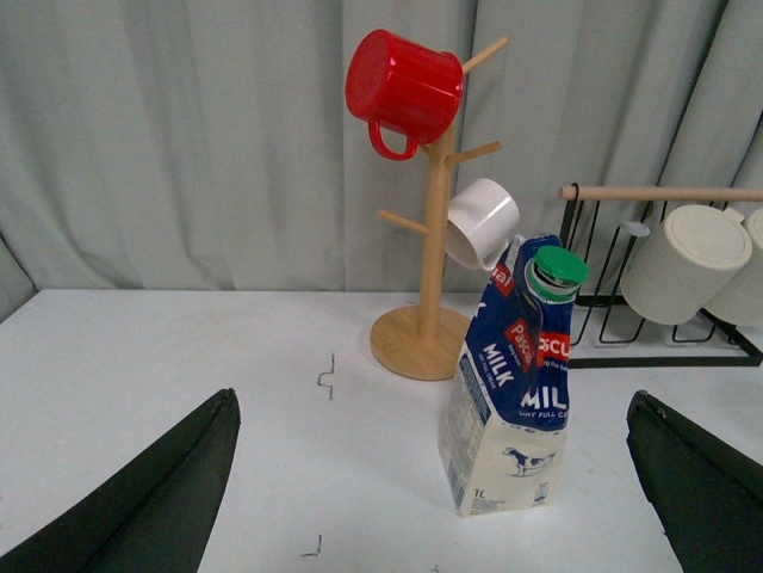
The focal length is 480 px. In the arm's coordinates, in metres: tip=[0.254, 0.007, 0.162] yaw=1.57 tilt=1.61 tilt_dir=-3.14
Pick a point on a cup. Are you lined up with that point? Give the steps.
Cup: pixel (403, 88)
Where the gripper would land if lowered straight down: below the picture
Error right in the picture: about 0.006 m
Error up in the picture: about 0.297 m
Picture right, in the arm's axes = (cos(yaw), sin(yaw)) = (cos(1.57), sin(1.57)) = (0.001, 1.000)
Picture up, in the arm's axes = (-sin(yaw), cos(yaw)) = (-1.000, 0.001)
Move = error right * picture right + error up * picture up = 0.006 * (0.001, 1.000) + 0.297 * (-1.000, 0.001) = (-0.297, 0.006) m
New position = tip + move = (0.254, 0.007) + (-0.297, 0.006) = (-0.043, 0.013) m
Distance to move = sqrt((-0.297)^2 + 0.006^2) = 0.297 m
Lined up (within 0.02 m)? 0.297 >= 0.02, so no
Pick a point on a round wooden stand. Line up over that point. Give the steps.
Round wooden stand: pixel (414, 357)
Where the gripper would land if lowered straight down: below the picture
Error right in the picture: about 0.035 m
Error up in the picture: about 0.337 m
Picture right, in the arm's axes = (cos(yaw), sin(yaw)) = (cos(1.57), sin(1.57)) = (0.001, 1.000)
Picture up, in the arm's axes = (-sin(yaw), cos(yaw)) = (-1.000, 0.001)
Move = error right * picture right + error up * picture up = 0.035 * (0.001, 1.000) + 0.337 * (-1.000, 0.001) = (-0.337, 0.035) m
New position = tip + move = (0.254, 0.007) + (-0.337, 0.035) = (-0.083, 0.042) m
Distance to move = sqrt((-0.337)^2 + 0.035^2) = 0.339 m
Lined up before the move (within 0.02 m)? 0.339 >= 0.02, so no
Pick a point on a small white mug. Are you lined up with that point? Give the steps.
Small white mug: pixel (700, 247)
Where the gripper would land if lowered straight down: below the picture
Error right in the picture: about 0.277 m
Error up in the picture: about 0.309 m
Picture right, in the arm's axes = (cos(yaw), sin(yaw)) = (cos(1.57), sin(1.57)) = (0.001, 1.000)
Picture up, in the arm's axes = (-sin(yaw), cos(yaw)) = (-1.000, 0.001)
Move = error right * picture right + error up * picture up = 0.277 * (0.001, 1.000) + 0.309 * (-1.000, 0.001) = (-0.309, 0.277) m
New position = tip + move = (0.254, 0.007) + (-0.309, 0.277) = (-0.055, 0.284) m
Distance to move = sqrt((-0.309)^2 + 0.277^2) = 0.415 m
Lined up (within 0.02 m)? 0.415 >= 0.02, so no
